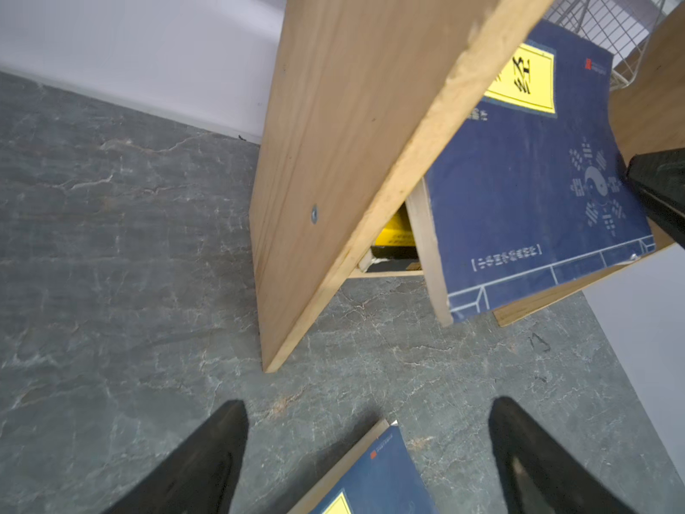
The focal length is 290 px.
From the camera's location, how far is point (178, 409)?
273 mm

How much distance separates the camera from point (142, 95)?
0.433m

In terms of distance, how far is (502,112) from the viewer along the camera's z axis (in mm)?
133

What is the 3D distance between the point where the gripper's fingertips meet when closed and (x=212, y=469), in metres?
0.043

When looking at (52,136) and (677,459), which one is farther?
(677,459)

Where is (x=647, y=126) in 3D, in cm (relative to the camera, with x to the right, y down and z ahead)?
(35.0, -14.0, 30.3)

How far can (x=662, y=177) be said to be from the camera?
16.4 centimetres

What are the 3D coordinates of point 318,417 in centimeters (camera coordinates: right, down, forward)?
(-2.4, 15.8, 30.9)

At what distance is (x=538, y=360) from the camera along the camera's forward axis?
468mm

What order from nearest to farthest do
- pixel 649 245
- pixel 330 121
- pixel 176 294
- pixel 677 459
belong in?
pixel 330 121 < pixel 649 245 < pixel 176 294 < pixel 677 459

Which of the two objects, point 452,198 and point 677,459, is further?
point 677,459

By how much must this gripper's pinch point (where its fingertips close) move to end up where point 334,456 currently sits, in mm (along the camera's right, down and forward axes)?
(-13, 140, 204)

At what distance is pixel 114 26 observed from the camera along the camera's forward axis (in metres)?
0.372

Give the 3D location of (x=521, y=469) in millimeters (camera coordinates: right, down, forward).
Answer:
(49, 53, 75)

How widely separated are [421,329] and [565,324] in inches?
14.10

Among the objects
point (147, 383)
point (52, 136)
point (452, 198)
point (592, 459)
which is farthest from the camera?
point (592, 459)

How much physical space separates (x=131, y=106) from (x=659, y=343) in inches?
38.97

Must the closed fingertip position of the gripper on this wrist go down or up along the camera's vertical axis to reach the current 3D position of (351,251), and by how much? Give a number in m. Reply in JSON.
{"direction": "up", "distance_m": 0.052}

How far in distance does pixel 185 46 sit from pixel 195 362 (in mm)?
374

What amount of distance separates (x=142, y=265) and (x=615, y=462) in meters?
0.706

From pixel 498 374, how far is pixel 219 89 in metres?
0.576

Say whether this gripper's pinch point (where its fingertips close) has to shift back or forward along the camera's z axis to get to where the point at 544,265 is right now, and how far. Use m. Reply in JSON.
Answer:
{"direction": "forward", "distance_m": 0.033}

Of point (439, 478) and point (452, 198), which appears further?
point (439, 478)

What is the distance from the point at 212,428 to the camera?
80 mm

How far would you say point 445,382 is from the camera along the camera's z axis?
383mm

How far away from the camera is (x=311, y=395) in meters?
0.318

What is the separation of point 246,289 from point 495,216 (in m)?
0.295
